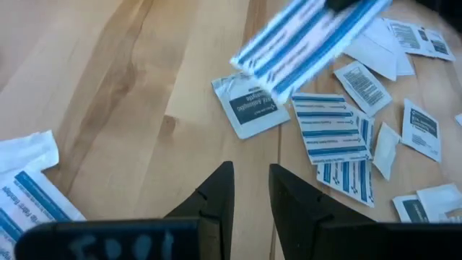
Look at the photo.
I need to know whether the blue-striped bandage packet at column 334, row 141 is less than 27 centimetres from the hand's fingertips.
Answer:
Yes
